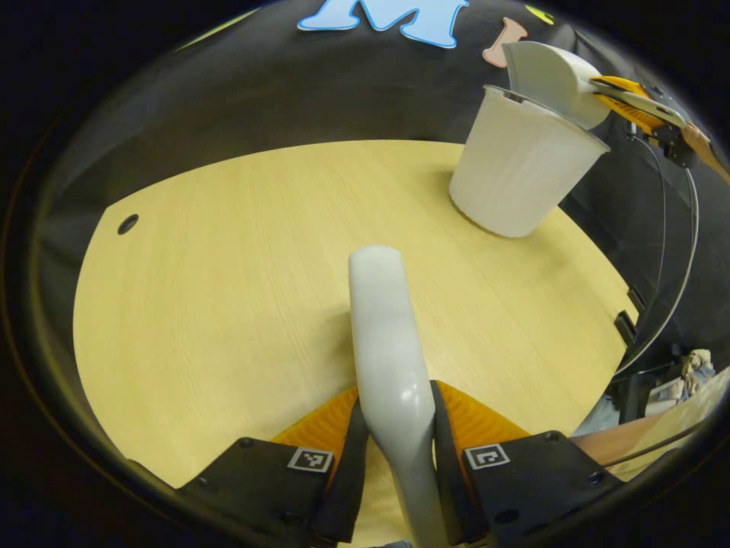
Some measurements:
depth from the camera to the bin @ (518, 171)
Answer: Around 9.6 inches.
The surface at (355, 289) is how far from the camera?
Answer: 5.7 inches or so.
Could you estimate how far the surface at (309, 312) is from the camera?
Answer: Roughly 9.4 inches.
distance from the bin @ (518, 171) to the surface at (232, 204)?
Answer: It's about 16.2 inches.
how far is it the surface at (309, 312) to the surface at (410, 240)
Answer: approx 6.6 inches
